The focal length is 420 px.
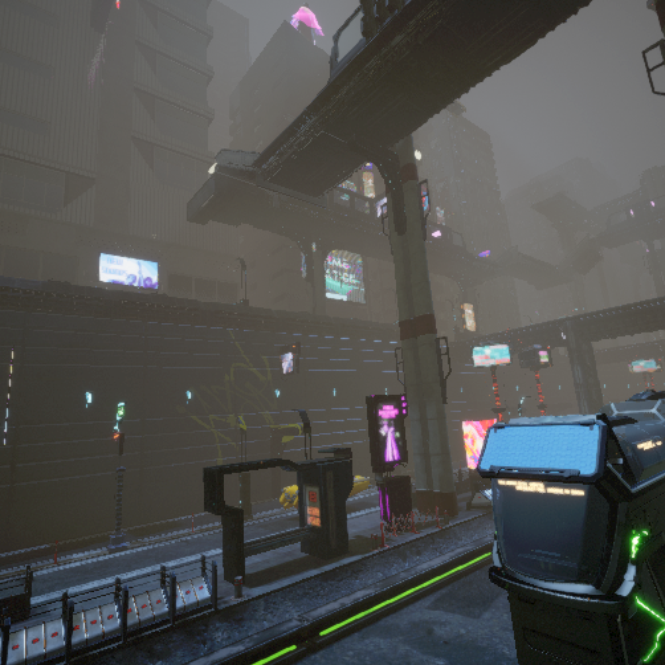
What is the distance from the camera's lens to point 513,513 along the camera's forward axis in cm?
966

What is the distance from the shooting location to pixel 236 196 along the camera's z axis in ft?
113

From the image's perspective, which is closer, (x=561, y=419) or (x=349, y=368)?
(x=561, y=419)

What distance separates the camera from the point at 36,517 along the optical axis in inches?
869

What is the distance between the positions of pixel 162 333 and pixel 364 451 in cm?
1910

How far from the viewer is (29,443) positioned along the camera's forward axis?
22469 millimetres

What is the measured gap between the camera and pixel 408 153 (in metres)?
24.4

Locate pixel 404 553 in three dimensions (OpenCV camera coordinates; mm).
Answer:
(2926, 8809, 17039)

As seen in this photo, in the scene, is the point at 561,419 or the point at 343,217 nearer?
the point at 561,419

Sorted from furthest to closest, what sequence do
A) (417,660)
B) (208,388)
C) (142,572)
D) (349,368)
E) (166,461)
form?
(349,368), (208,388), (166,461), (142,572), (417,660)

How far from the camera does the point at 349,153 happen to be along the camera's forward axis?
24558 mm

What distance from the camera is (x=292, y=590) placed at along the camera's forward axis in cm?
1390

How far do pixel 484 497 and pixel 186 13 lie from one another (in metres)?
61.7

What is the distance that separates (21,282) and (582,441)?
91.2 feet

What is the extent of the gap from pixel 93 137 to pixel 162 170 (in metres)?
6.82

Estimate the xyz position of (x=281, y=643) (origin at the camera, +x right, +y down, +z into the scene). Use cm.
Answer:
(-135, 836, 1161)

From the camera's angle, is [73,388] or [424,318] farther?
[73,388]

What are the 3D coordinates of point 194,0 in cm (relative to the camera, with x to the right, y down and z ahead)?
(-1745, -4214, 5360)

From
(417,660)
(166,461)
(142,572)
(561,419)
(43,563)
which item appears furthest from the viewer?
(166,461)

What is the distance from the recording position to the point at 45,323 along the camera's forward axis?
77.7ft

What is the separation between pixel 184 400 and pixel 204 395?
4.43ft

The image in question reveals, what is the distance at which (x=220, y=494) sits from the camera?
14.3 m

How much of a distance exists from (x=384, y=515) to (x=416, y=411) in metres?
5.74
